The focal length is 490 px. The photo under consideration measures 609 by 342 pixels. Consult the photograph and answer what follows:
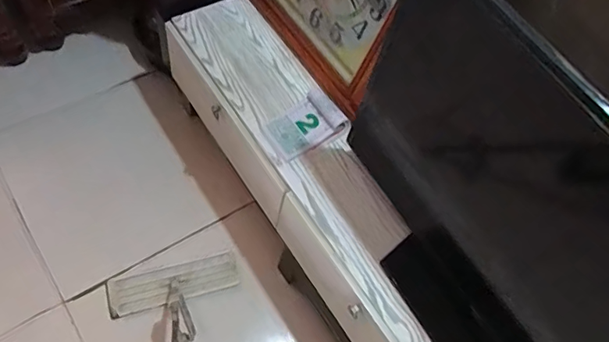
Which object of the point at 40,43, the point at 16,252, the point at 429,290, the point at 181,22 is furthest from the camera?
the point at 40,43

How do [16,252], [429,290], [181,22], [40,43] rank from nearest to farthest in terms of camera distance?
[429,290], [181,22], [16,252], [40,43]

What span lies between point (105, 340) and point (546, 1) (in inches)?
51.65

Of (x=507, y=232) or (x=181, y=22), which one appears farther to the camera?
(x=507, y=232)

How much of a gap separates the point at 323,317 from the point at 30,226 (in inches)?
36.57

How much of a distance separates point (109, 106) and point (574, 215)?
1583mm

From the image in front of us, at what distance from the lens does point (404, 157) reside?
106.9 centimetres

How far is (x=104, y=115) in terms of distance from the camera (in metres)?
1.673

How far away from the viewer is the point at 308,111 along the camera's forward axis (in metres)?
1.187

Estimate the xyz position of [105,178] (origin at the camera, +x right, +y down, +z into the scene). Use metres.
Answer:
(-0.654, 0.024, 1.609)

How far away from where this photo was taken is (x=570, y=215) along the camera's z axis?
1.580m

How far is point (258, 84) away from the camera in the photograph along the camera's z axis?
1232mm

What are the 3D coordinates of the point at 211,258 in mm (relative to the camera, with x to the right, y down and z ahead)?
(-267, 251, 1409)

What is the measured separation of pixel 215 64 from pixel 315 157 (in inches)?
13.70

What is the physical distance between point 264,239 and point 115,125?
26.47 inches

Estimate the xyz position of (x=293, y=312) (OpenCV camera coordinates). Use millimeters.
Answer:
(-31, 420, 1448)

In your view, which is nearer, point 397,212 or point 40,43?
point 397,212

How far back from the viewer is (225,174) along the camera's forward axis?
1831 millimetres

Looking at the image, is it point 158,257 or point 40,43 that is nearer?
point 158,257

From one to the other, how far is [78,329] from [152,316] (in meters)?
0.197

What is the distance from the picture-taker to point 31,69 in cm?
160.2

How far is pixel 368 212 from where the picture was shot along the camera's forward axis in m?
1.096

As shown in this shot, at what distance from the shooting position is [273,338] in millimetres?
1425
